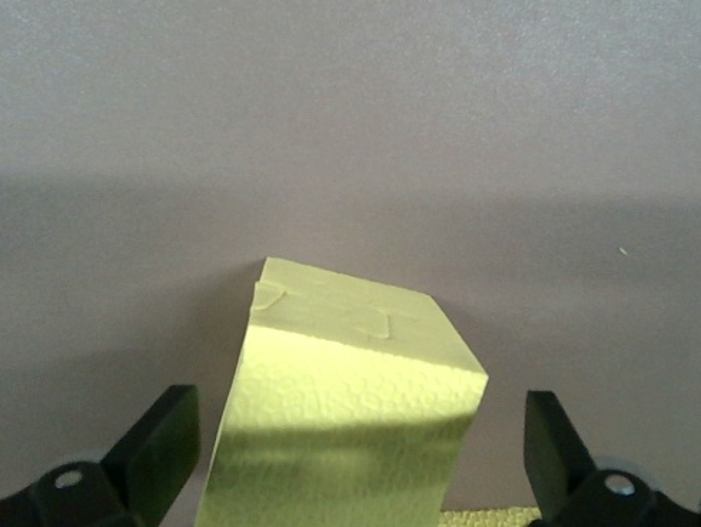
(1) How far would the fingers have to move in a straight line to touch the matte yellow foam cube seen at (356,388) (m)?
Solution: About 0.039 m
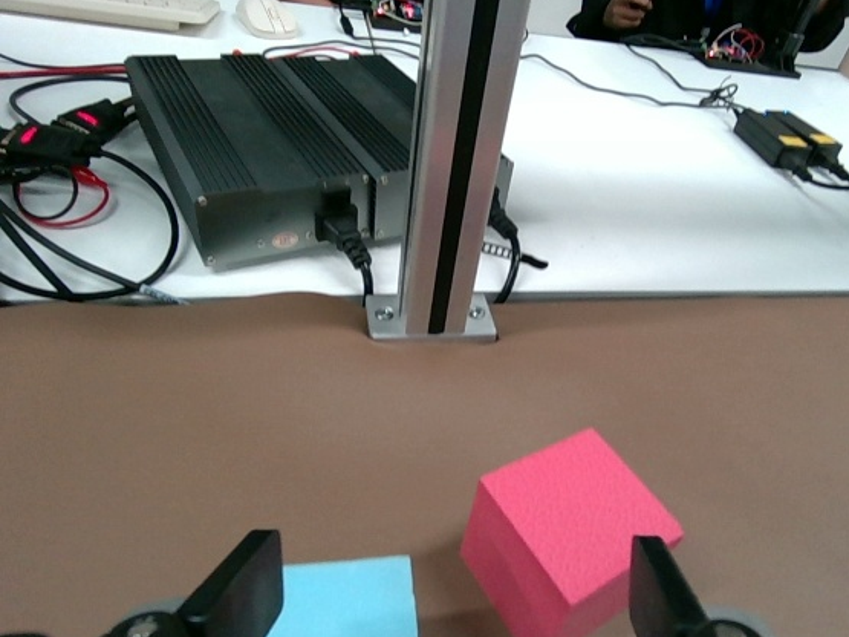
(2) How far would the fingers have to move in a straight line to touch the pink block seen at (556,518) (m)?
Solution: About 0.072 m
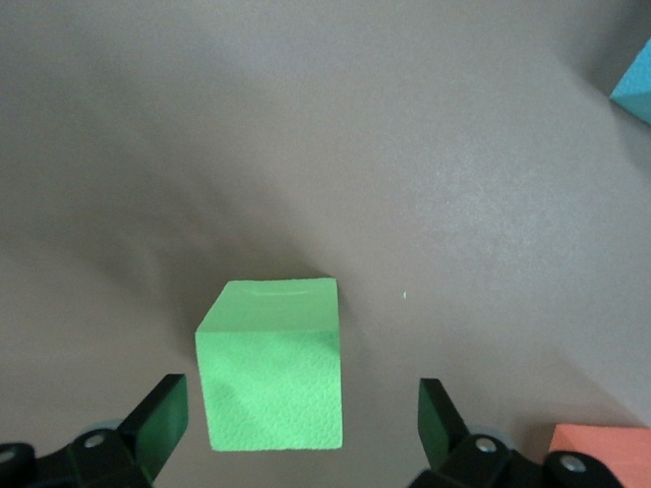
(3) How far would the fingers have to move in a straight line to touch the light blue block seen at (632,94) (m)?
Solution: About 0.203 m
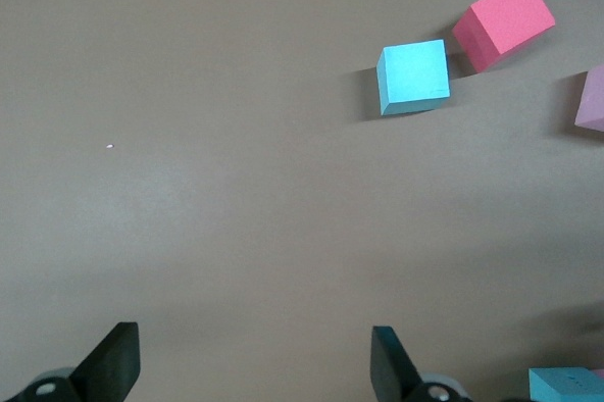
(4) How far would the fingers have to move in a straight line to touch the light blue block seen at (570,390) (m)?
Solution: About 0.401 m
